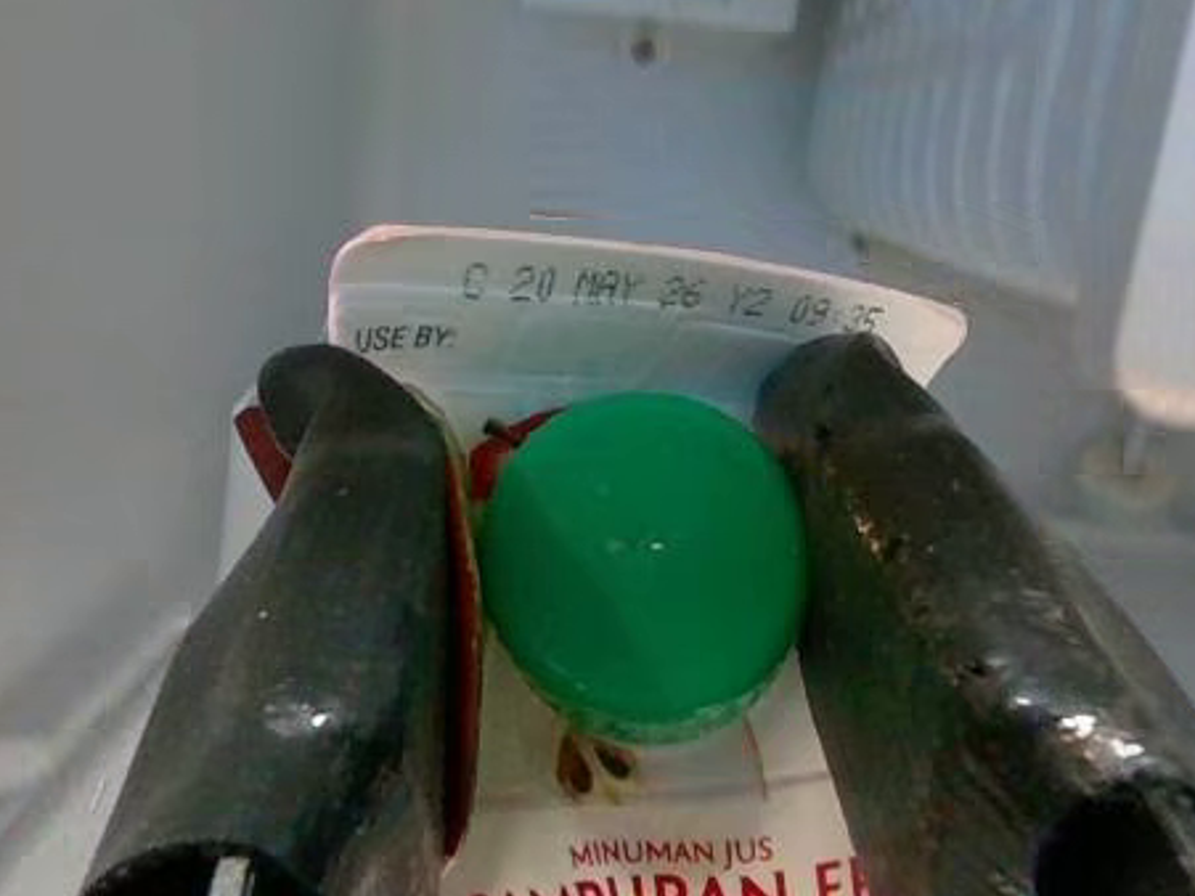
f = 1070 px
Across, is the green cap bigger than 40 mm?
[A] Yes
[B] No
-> B
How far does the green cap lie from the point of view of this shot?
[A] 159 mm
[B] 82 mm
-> B
